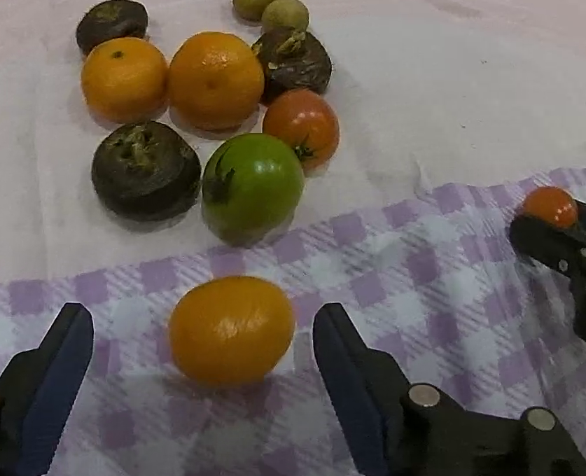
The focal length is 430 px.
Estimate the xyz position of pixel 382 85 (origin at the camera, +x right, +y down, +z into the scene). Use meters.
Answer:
(0.046, -0.072, 0.196)

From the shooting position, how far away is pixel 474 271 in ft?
0.558

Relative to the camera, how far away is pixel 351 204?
0.172 meters

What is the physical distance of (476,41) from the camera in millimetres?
231

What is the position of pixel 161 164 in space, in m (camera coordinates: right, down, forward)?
(-0.049, -0.027, 0.153)

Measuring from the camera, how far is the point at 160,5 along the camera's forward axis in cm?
18.6

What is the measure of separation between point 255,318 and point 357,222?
2.38 inches

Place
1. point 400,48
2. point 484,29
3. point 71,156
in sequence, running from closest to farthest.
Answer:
point 71,156, point 400,48, point 484,29

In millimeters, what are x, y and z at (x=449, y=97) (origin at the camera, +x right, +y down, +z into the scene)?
(84, -70, 205)

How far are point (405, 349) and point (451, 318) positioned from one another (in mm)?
23

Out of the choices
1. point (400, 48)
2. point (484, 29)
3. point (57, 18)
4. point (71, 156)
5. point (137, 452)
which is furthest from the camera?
point (484, 29)

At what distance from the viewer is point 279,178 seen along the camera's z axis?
153 millimetres

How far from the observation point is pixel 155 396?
129mm

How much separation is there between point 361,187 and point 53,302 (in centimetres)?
12.7

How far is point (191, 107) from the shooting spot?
0.171 meters

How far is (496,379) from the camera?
154 mm

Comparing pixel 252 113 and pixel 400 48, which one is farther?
pixel 400 48

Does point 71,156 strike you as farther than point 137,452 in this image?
Yes

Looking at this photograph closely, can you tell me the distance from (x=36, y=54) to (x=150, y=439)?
17.4 centimetres

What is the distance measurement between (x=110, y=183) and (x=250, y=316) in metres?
0.072

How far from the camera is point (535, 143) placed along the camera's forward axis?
21.3 cm

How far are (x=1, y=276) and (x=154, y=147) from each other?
7.6 centimetres

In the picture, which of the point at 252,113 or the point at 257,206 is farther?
the point at 252,113
